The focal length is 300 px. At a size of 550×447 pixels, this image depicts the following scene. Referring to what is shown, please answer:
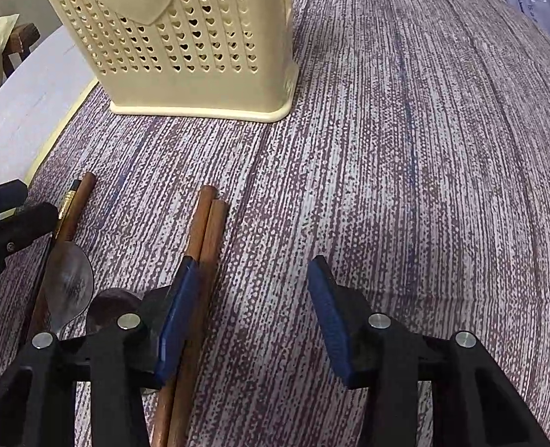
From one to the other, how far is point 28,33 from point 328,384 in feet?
2.036

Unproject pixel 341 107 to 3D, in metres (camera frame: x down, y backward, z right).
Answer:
(-0.070, -0.175, 0.042)

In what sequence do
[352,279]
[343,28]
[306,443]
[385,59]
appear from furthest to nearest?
[343,28], [385,59], [352,279], [306,443]

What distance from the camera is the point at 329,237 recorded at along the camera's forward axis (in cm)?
14.0

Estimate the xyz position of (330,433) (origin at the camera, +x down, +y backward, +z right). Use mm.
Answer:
(87, -102, 24)

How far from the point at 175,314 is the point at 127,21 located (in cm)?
14.0

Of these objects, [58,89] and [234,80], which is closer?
[234,80]

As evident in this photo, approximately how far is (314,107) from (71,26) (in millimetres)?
159

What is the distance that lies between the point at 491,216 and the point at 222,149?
0.158 metres

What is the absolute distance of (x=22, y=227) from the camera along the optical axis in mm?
116

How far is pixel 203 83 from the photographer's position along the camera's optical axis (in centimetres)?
15.4

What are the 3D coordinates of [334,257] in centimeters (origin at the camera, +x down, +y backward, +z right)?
(1.6, -13.6, 2.7)

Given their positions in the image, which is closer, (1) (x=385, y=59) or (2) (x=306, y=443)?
(2) (x=306, y=443)

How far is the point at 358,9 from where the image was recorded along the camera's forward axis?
23.4 cm

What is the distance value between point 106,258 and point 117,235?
0.046 ft

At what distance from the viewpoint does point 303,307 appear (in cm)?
12.7

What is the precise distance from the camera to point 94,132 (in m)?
0.181

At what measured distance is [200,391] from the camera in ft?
0.371

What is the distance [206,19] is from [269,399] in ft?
0.556

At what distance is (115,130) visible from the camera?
0.181m

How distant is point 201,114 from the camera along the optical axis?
0.576 feet

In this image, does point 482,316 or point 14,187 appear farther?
point 14,187

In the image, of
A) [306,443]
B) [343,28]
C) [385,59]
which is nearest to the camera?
[306,443]
